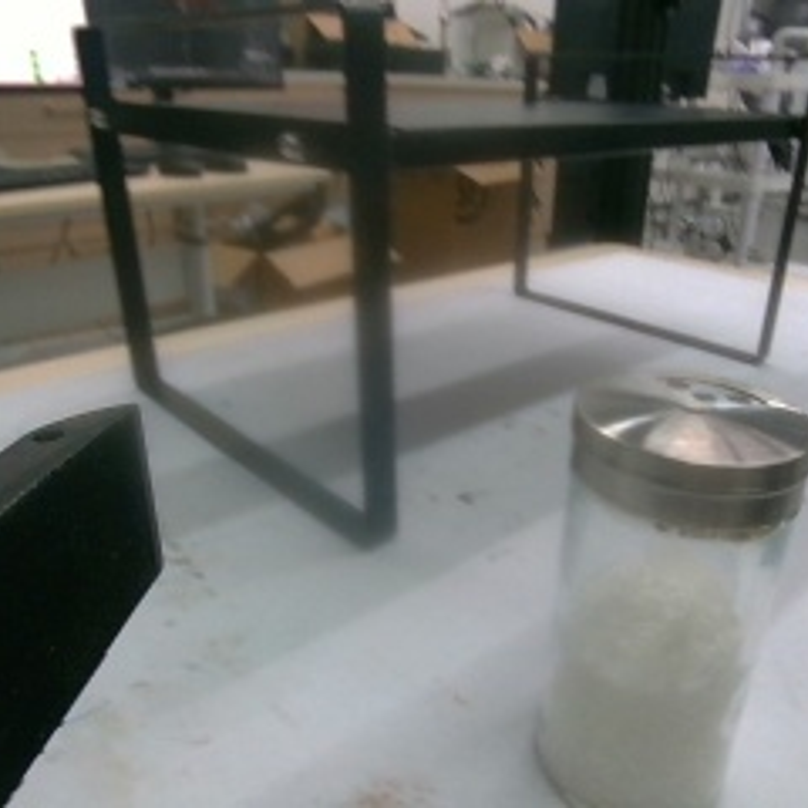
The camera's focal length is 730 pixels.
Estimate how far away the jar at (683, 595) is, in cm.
15.2
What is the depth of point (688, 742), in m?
0.161
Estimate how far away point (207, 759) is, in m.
0.190
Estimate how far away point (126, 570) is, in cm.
7.6
